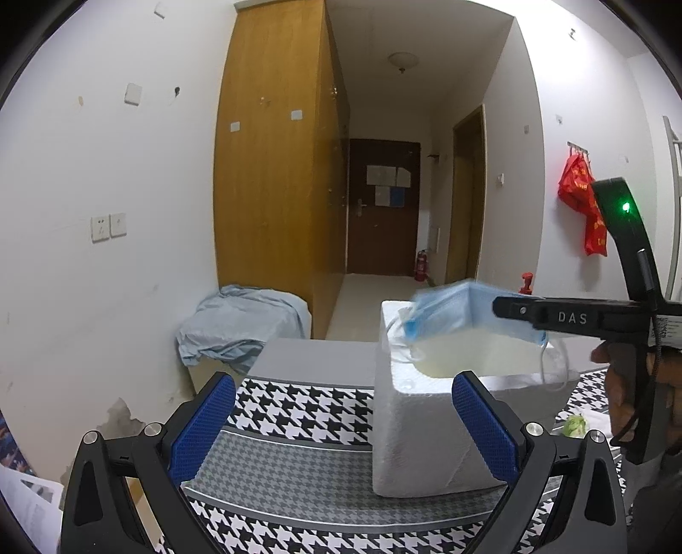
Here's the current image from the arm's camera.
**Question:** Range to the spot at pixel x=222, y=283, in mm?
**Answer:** 1471 millimetres.

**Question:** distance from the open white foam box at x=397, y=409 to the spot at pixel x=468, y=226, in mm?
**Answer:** I'd say 2831 millimetres.

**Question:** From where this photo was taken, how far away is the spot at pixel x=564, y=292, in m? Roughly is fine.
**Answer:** Roughly 1.18 metres.

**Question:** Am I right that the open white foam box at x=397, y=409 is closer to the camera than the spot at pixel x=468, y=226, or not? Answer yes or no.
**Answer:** yes

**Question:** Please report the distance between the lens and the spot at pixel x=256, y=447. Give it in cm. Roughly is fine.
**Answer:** It's 28 centimetres away.

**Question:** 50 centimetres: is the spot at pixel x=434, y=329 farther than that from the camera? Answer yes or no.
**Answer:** no

